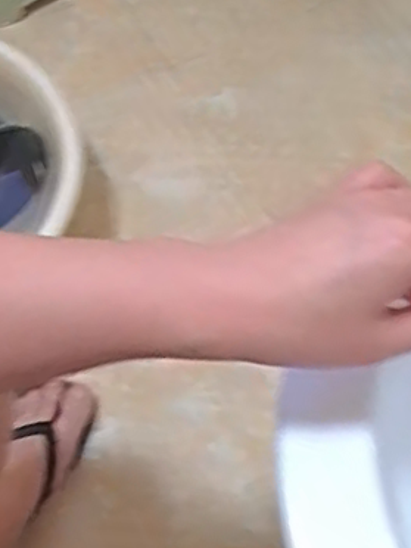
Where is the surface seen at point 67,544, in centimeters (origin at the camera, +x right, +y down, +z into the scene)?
(-12.0, 23.4, 76.0)

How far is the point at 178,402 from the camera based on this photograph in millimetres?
819

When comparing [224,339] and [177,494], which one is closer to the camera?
[224,339]

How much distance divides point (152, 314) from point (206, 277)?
0.091ft

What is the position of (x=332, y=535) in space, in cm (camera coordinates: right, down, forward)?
(5.9, 11.9, 39.6)

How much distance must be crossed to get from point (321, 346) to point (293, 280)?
29 millimetres

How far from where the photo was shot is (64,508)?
0.771 m

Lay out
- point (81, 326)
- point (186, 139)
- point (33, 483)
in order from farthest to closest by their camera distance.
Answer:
point (186, 139) > point (33, 483) > point (81, 326)

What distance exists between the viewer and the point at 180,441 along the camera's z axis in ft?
2.628

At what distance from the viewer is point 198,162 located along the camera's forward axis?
95.1 centimetres

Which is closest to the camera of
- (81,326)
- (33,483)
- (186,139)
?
(81,326)

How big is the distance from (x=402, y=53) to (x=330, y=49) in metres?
0.087

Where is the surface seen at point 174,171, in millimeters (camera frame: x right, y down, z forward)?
(-35, -118, 946)

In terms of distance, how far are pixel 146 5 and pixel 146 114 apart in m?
0.180

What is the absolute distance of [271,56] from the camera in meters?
0.996

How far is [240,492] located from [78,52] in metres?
0.562

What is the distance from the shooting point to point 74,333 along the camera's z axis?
0.328 m

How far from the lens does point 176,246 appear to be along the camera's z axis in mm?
359

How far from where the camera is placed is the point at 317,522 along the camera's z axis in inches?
15.66

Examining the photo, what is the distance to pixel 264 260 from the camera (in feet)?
1.127

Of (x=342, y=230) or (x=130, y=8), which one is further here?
(x=130, y=8)

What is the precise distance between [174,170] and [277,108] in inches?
5.77

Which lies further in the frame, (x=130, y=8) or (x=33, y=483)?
(x=130, y=8)
